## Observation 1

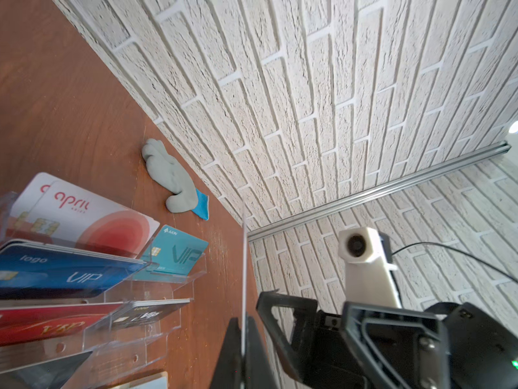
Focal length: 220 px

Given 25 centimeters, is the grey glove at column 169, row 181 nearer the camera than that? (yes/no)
No.
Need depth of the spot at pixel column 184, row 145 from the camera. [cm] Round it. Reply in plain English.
55 centimeters or so.
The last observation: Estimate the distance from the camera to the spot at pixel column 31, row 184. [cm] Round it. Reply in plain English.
The spot at pixel column 31, row 184 sits about 10 centimeters away.
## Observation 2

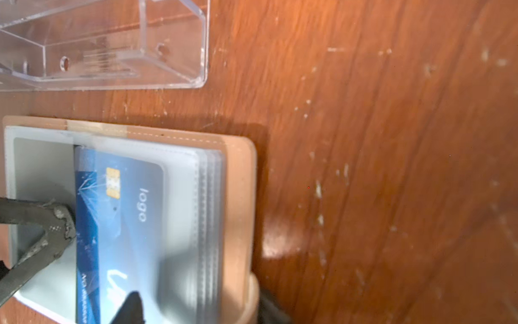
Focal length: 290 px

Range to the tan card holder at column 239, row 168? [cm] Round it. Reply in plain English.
Close to 9 centimeters.
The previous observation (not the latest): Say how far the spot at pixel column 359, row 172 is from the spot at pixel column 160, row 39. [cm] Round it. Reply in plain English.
Estimated: 69 centimeters.
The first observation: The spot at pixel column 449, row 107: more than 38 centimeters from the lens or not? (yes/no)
Yes.
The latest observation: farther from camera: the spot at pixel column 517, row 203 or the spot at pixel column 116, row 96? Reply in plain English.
The spot at pixel column 116, row 96, I'd say.
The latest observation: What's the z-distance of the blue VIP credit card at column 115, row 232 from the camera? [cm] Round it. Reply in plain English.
10 centimeters, roughly.
